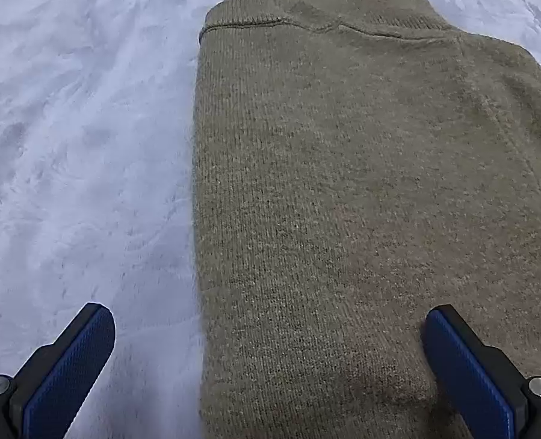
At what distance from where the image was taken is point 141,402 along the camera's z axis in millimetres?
142

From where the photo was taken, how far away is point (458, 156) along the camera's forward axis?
0.155 meters

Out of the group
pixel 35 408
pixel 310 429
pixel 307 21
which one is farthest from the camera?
pixel 307 21

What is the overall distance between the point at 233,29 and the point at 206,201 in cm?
11.7

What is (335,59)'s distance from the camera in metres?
0.190

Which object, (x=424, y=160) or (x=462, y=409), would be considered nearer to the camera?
(x=462, y=409)

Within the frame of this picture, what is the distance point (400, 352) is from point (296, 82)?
0.437 feet

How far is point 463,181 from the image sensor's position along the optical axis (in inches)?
5.80

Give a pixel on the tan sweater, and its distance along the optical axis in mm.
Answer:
[384,210], 140 mm

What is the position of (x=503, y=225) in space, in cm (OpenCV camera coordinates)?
(9.9, 0.4, 13.5)

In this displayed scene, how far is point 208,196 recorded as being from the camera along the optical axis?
14.2 cm

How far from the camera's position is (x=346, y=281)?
0.405 ft

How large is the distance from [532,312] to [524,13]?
0.307 meters

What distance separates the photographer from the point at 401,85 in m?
0.186

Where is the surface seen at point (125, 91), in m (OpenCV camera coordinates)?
(-0.092, -0.081, 0.214)

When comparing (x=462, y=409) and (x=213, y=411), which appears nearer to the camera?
(x=462, y=409)

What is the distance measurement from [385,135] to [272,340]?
10.4 cm

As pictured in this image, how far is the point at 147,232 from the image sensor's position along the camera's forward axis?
172mm
